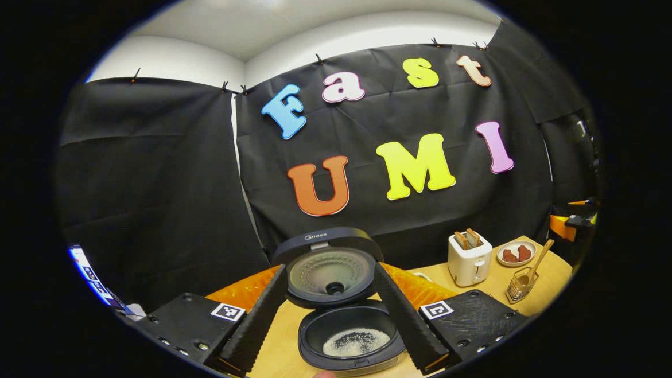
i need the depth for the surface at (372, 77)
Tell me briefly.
The camera depth at the surface at (372, 77) is 82 cm.
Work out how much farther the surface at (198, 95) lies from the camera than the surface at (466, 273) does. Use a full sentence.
Relative to the camera, the surface at (198, 95) is deeper than the surface at (466, 273) by 29 cm.
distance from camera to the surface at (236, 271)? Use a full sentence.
From the viewpoint of this photo, the surface at (236, 271) is 77 cm away.
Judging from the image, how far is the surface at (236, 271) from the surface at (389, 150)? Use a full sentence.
The direct distance between the surface at (236, 271) and the surface at (389, 150) works out to 103 cm.
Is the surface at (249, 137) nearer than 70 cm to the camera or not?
No.
